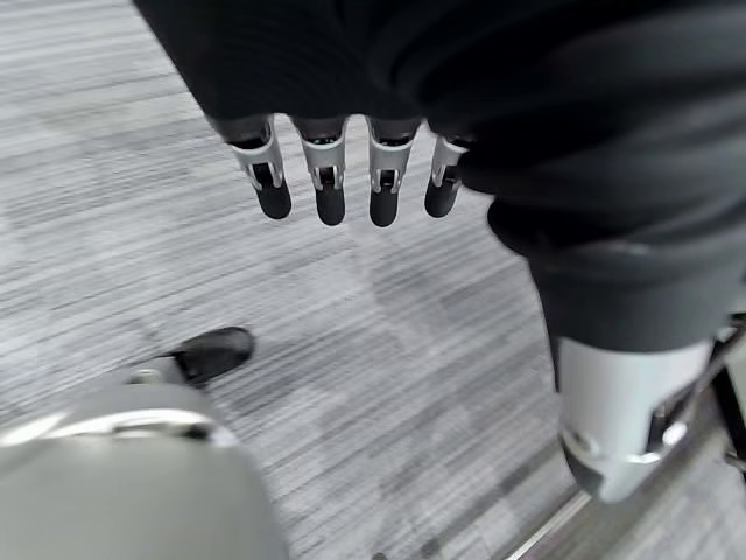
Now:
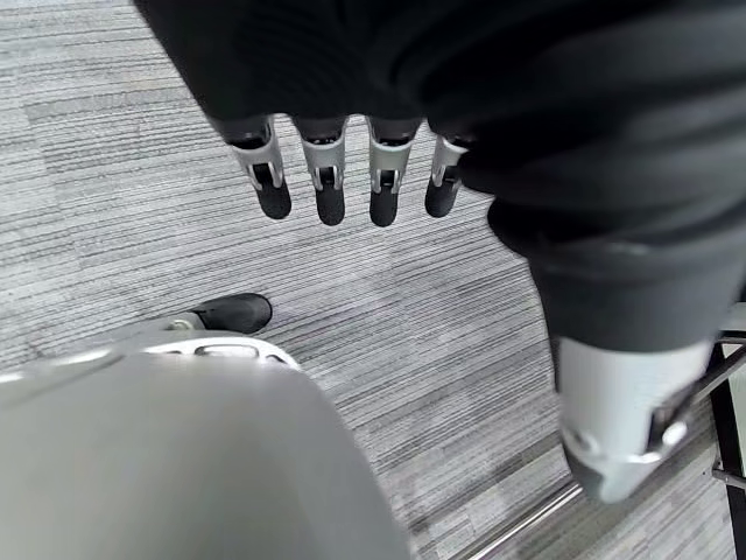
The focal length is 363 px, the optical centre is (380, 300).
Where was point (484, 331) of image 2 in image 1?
[475, 340]
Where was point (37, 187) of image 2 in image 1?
[4, 243]
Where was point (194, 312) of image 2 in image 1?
[170, 354]
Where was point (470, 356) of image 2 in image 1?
[462, 367]
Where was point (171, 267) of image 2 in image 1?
[147, 310]
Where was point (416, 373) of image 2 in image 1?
[410, 391]
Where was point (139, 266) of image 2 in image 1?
[113, 312]
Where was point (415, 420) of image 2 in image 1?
[414, 439]
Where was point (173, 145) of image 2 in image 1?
[137, 188]
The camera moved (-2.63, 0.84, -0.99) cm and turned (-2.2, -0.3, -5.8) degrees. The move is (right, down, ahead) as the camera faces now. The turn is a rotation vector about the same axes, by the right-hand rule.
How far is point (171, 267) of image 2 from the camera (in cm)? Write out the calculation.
Match in image 1: (147, 310)
Lens distortion: small
Without the rotation = (147, 310) rotated by (2.2, 0.3, 5.8) degrees = (150, 273)
Disparity in x = 150 - 171 = -21 px
Pixels from centre = 150 - 380 = -230 px
Depth = (focal length * move right - pixels from centre * move ahead) / disparity = (363 * (-2.63) - (-230) * (-0.99)) / (-21) = (-954.69 - 227.7) / (-21) = -1182.39 / (-21) = 56.3 cm
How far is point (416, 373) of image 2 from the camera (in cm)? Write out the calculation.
Match in image 1: (410, 391)
Lens distortion: small
Without the rotation = (410, 391) rotated by (2.2, 0.3, 5.8) degrees = (403, 379)
Disparity in x = 403 - 416 = -13 px
Pixels from centre = 403 - 380 = 23 px
Depth = (focal length * move right - pixels from centre * move ahead) / disparity = (363 * (-2.63) - 23 * (-0.99)) / (-13) = (-954.69 - (-22.77)) / (-13) = -931.92 / (-13) = 71.7 cm
